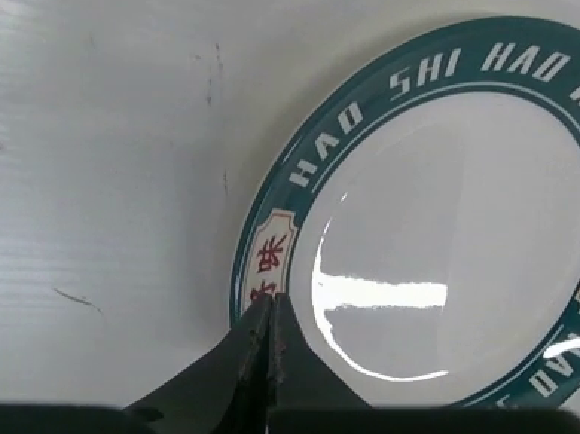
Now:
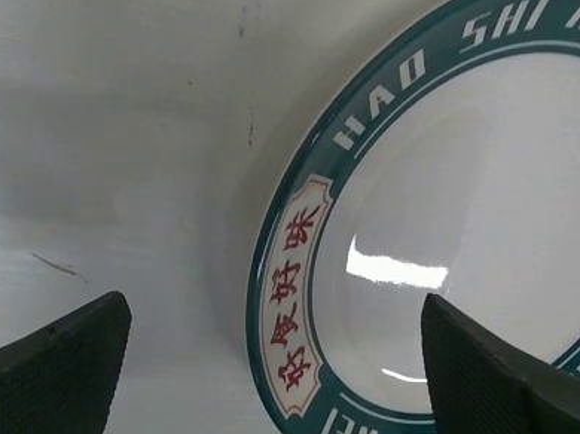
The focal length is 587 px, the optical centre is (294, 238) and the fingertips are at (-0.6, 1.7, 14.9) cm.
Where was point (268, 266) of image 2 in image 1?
[245, 287]
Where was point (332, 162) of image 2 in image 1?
[284, 198]
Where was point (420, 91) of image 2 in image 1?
[361, 134]
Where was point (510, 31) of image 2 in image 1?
[433, 79]
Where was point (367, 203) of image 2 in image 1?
[330, 230]
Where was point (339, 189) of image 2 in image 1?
[302, 219]
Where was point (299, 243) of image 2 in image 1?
[272, 266]
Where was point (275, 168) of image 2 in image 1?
[244, 206]
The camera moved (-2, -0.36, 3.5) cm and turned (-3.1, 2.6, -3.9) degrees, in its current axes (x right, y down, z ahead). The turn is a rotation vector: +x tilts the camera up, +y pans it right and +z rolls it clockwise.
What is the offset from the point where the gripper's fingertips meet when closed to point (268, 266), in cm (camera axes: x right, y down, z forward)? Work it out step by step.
Match in image 1: (245, 287)
Lens distortion: small
With the camera's turn undone = (245, 287) rotated by (3.1, -2.6, 3.9) degrees = (216, 251)
Parallax in x = 216 - 268 = -52 px
Pixels from centre = 216 - 294 = -78 px
Depth = (focal length * move right - pixels from centre * move ahead) / parallax = (587 * (-2) - (-78) * 3.5) / (-52) = (-1174 - (-273)) / (-52) = -901 / (-52) = 17.3 cm
Right of the camera = (x - centre x) * depth / focal length = (268 - 294) * 17.3 / 587 = -0.8 cm
Down from the camera = (y - centre y) * depth / focal length = (266 - 238) * 17.3 / 587 = 0.8 cm
Offset = (right, down, depth) - fingertips = (-0.8, 0.8, 17.3) - (-0.6, 1.7, 14.9) = (-0.2, -0.9, 2.4) cm
Would closing now pinch that exact spot? no
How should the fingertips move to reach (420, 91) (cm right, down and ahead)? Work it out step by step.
Match in image 1: (361, 134)
Lens distortion: small
With the camera's turn undone = (361, 134) rotated by (3.1, -2.6, 3.9) degrees = (343, 105)
Parallax in x = 343 - 420 = -77 px
Pixels from centre = 343 - 294 = 49 px
Depth = (focal length * move right - pixels from centre * move ahead) / parallax = (587 * (-2) - 49 * 3.5) / (-77) = (-1174 - 171.5) / (-77) = -1345.5 / (-77) = 17.5 cm
Right of the camera = (x - centre x) * depth / focal length = (420 - 294) * 17.5 / 587 = 3.8 cm
Down from the camera = (y - centre y) * depth / focal length = (91 - 238) * 17.5 / 587 = -4.4 cm
Offset = (right, down, depth) - fingertips = (3.8, -4.4, 17.5) - (-0.6, 1.7, 14.9) = (4.4, -6.1, 2.6) cm
Would closing now pinch that exact spot? no
